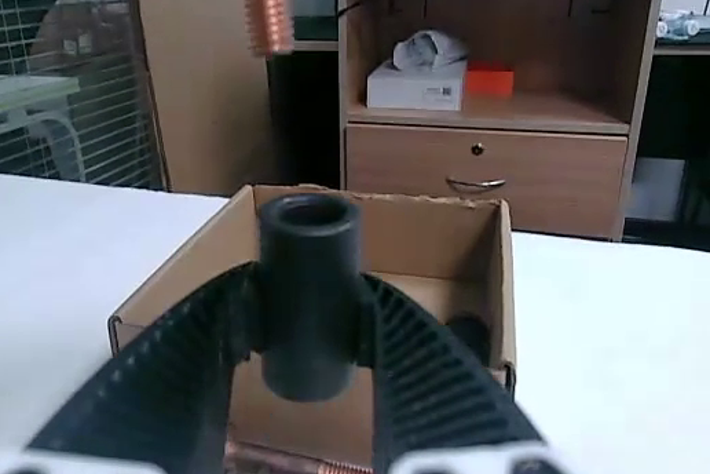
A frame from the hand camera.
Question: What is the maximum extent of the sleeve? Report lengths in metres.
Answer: It comes to about 0.041 metres.

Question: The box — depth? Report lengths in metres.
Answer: About 0.331 metres from the camera.

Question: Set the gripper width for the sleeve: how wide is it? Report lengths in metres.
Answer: Probably around 0.019 metres.

